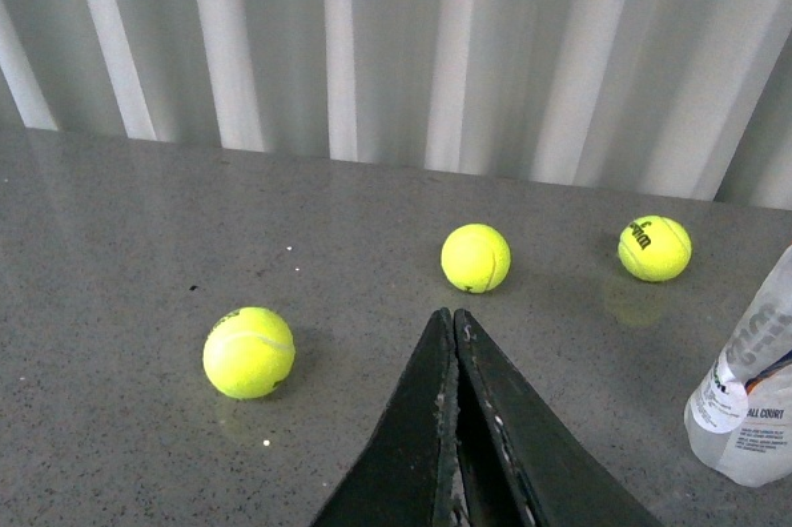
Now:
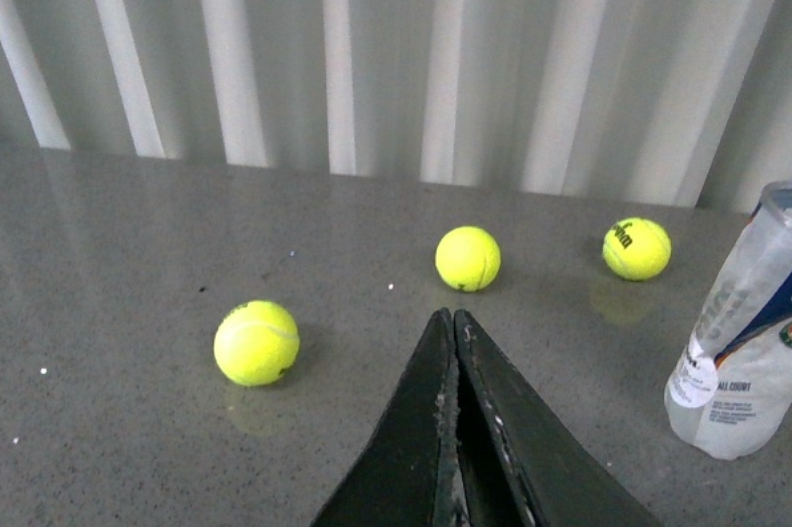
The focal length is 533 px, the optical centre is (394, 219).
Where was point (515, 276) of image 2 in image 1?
[525, 275]
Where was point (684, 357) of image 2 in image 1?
[711, 379]
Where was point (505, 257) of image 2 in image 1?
[514, 255]
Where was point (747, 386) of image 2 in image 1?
[780, 413]
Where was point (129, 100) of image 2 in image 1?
[119, 79]
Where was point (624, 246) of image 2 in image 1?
[642, 247]
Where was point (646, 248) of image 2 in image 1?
[665, 248]
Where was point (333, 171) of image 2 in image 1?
[333, 157]
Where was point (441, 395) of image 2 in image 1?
on the gripper
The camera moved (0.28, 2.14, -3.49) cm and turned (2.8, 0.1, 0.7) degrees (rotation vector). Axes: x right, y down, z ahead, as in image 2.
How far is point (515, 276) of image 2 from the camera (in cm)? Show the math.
Same point in image 1: (525, 275)
Lens distortion: small
Corrected for the turn = (525, 275) rotated by (-2.8, -0.1, -0.7) degrees = (526, 300)
Shift in y = 300 - 276 = 24 px
Pixels from centre = 300 - 219 = 81 px
Depth = (focal length * move down - pixels from centre * move ahead) / shift = (533 * 2.14 - 81 * (-3.49)) / 24 = (1140.62 - (-282.69)) / 24 = 1423.31 / 24 = 59.3 cm
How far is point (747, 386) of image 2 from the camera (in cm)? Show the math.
Same point in image 1: (780, 413)
Lens distortion: small
Corrected for the turn = (780, 413) rotated by (-2.8, -0.1, -0.7) degrees = (788, 438)
Shift in y = 438 - 386 = 52 px
Pixels from centre = 438 - 219 = 219 px
Depth = (focal length * move down - pixels from centre * move ahead) / shift = (533 * 2.14 - 219 * (-3.49)) / 52 = (1140.62 - (-764.31)) / 52 = 1904.93 / 52 = 36.6 cm
